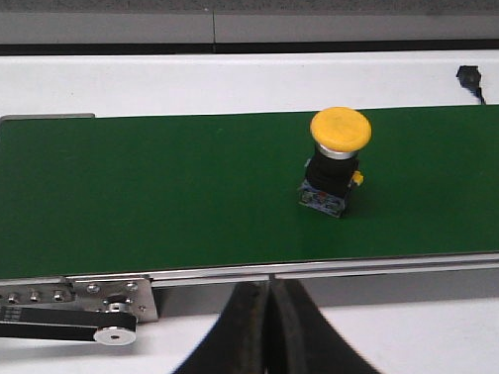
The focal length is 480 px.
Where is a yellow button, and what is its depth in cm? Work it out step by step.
Position in the image: (340, 129)
Endpoints: (310, 129), (370, 129)
Size in pixels = 370 - 310 = 60 px
Actual size ≈ 3.7 cm
Depth = focal length · actual size / size in pixels = 480 · 3.7 / 60 = 29.6 cm
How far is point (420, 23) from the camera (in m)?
0.57
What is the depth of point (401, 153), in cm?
39.3
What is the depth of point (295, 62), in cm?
57.2
